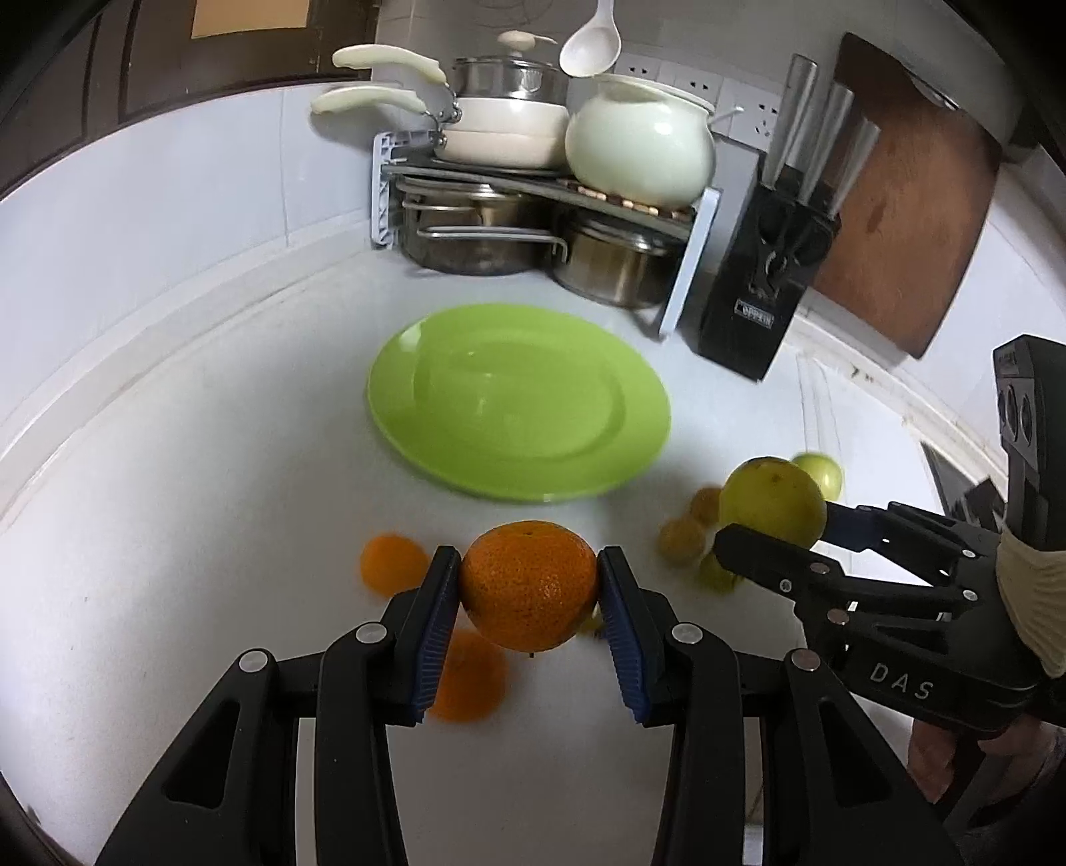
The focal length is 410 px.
Which side of the black knife block @ (760,284) is the inner side, facing the orange @ (527,578), in the image, right or left?
a. left
b. right
a
A person stands opposite the camera, facing it. Is 'reach left from the orange @ (527,578)' the right advice for getting the black knife block @ (760,284)?
a. yes
b. no
a
Would the black knife block @ (760,284) slide through a gap that the orange @ (527,578) only barely fits through?
a. yes
b. no
b
Would it be a mistake to say the orange @ (527,578) is smaller than the black knife block @ (760,284)?
a. yes
b. no
b
If this photo were turned upside down, which would then appear lower in it: the black knife block @ (760,284) or the orange @ (527,578)?
a. the orange
b. the black knife block
b
If you ran a tape measure from the lens to each object, which of the orange @ (527,578) or the black knife block @ (760,284) would give the smaller reading?
a. the orange
b. the black knife block
a
